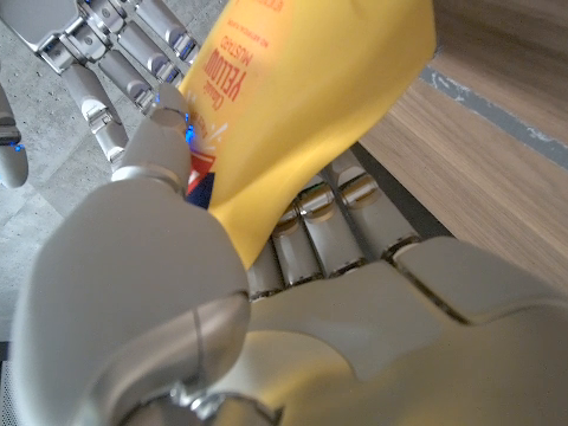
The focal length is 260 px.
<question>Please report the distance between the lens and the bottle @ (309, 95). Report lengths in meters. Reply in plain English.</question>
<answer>The bottle @ (309, 95) sits about 0.083 meters away.</answer>
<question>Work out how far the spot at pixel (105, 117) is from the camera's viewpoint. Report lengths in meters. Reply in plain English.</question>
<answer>Somewhere near 0.171 meters.</answer>
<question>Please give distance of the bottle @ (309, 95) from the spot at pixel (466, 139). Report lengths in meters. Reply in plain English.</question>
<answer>~0.231 meters</answer>
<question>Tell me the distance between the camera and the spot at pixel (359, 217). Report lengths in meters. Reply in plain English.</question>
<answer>Approximately 0.099 meters.</answer>
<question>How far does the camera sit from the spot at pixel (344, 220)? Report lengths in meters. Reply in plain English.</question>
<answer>0.100 meters or so.</answer>
